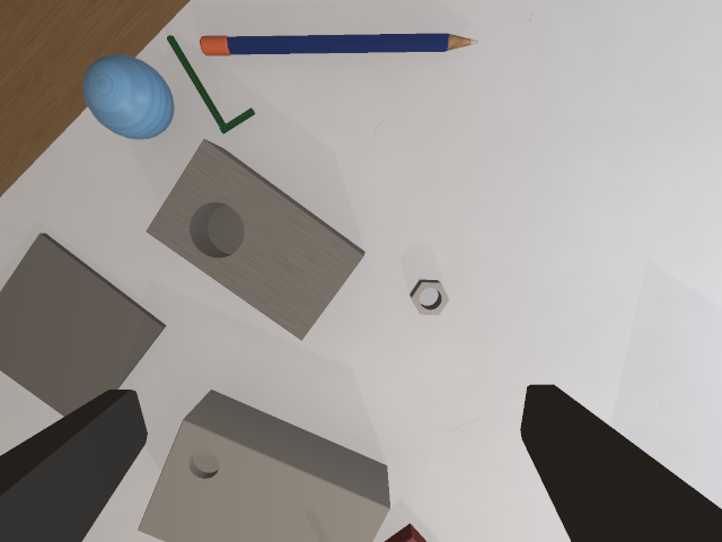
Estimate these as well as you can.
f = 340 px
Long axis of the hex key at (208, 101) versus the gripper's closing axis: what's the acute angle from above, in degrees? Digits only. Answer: 61
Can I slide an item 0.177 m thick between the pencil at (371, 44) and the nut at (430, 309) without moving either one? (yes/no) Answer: No
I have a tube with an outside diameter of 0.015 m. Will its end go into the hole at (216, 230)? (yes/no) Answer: Yes
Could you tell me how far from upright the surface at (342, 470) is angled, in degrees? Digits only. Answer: 0
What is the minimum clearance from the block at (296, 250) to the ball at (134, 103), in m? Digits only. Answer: 0.025
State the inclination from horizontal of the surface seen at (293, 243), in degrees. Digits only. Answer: 0
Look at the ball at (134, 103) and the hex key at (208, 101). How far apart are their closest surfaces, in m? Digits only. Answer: 0.013
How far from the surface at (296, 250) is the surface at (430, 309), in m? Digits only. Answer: 0.084
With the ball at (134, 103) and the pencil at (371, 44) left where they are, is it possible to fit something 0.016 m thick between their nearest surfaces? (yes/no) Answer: Yes
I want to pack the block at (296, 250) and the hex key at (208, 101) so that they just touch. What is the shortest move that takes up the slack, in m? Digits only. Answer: 0.008
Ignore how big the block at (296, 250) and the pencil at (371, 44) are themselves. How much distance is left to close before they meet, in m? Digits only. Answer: 0.049
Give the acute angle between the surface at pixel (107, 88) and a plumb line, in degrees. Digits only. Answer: 82
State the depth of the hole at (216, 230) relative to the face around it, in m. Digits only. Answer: 0.021
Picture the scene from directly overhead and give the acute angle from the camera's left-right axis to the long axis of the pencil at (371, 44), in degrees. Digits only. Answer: 0
